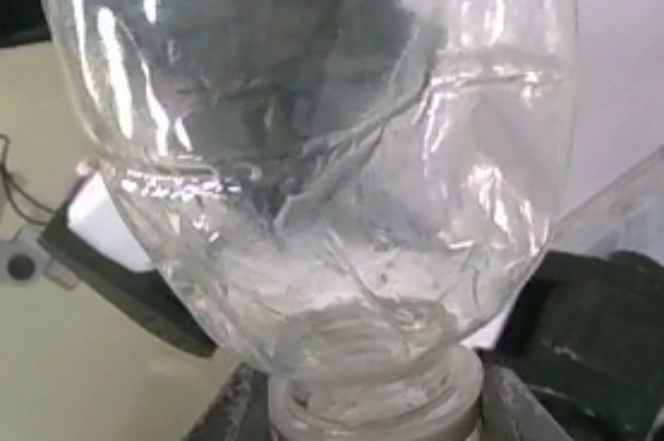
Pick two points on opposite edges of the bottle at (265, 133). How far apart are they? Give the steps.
Actual span ≈ 5.9 cm
Edges: (92, 133), (569, 133)
Span in pixels = 569 - 92 = 477 px
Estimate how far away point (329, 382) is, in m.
0.129
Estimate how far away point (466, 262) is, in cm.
12.0
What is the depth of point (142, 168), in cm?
11.0
